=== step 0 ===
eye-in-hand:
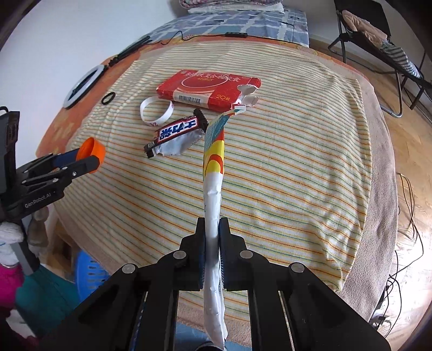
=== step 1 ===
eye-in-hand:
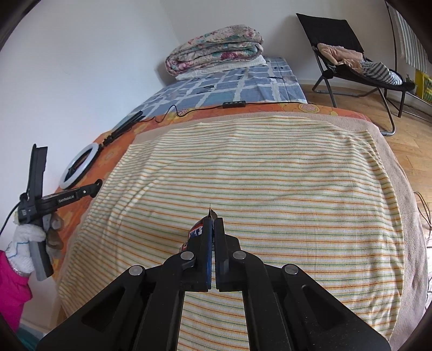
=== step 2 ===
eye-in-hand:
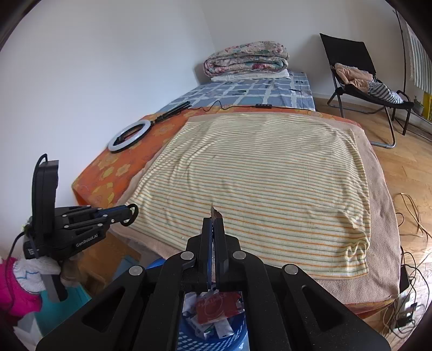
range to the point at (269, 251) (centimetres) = 22.6
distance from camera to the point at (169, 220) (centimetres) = 31.2
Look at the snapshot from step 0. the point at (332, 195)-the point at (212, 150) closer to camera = point at (212, 150)
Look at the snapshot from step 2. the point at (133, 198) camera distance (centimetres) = 36.5
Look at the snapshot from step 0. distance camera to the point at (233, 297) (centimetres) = 13.5
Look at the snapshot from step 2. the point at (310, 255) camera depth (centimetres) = 20.1
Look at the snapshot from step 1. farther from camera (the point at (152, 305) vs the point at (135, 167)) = point at (135, 167)
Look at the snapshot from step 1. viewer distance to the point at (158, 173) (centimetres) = 29.9
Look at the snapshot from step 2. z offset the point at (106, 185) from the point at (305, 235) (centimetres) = 26.6
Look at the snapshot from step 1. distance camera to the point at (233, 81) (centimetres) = 72.3
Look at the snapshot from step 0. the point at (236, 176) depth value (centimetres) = 18.0
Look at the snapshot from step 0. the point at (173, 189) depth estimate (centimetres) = 18.7
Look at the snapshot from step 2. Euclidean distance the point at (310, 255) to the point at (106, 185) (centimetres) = 60.0
